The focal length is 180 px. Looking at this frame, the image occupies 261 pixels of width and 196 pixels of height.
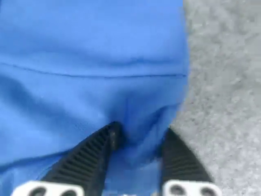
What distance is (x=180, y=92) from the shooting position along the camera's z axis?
11.3 cm

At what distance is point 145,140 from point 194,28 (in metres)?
0.074

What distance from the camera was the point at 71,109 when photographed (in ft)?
0.415

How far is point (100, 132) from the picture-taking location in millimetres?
114

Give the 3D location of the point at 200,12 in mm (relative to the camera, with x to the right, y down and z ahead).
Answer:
(36, -47, 100)

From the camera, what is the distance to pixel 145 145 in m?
0.122

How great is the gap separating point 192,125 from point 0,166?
14.5 cm

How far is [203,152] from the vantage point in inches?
5.21

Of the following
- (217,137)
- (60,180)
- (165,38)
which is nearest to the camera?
(60,180)

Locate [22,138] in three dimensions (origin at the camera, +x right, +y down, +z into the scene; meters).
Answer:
(-0.080, 0.029, 0.131)

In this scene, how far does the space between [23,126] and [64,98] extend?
0.036 m

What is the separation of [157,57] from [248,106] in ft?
0.229

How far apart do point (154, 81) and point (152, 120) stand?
26 millimetres

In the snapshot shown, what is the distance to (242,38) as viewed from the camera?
107mm

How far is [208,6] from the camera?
100mm

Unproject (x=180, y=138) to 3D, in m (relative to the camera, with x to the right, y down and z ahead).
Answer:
(0.027, 0.024, 0.110)

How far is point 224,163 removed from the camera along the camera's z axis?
137mm

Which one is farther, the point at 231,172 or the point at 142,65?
the point at 231,172

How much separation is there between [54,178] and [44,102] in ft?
0.205

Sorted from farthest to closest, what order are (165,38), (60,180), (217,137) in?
(217,137)
(165,38)
(60,180)

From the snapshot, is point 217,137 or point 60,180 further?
point 217,137

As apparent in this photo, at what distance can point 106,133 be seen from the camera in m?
0.115

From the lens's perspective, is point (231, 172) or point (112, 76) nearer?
point (112, 76)
